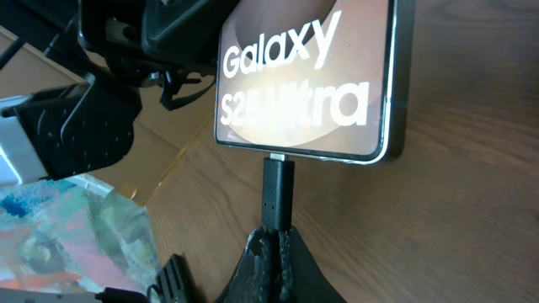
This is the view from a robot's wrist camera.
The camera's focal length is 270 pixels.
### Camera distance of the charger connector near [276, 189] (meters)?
0.087 m, roughly.

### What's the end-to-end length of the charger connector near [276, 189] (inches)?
It measures roughly 0.9 in.

